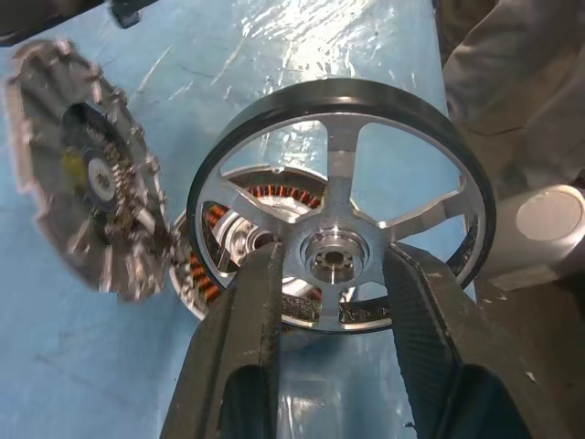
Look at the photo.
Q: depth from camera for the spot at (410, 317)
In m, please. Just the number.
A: 0.076
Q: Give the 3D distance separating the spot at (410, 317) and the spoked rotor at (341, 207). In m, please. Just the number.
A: 0.033
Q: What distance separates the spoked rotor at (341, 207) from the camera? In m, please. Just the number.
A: 0.095
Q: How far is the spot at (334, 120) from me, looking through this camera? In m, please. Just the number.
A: 0.081
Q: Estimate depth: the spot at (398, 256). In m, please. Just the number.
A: 0.087
